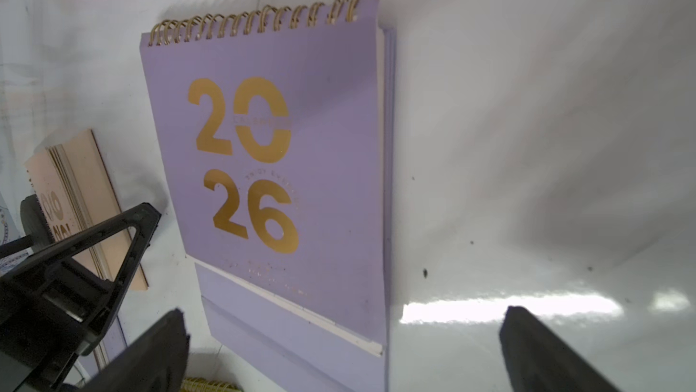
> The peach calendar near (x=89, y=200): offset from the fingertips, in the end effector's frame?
Left: 0.261 m, down: 0.100 m and forward: 0.207 m.
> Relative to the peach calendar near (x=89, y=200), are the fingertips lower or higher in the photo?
Lower.
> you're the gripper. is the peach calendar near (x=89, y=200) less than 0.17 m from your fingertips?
No.
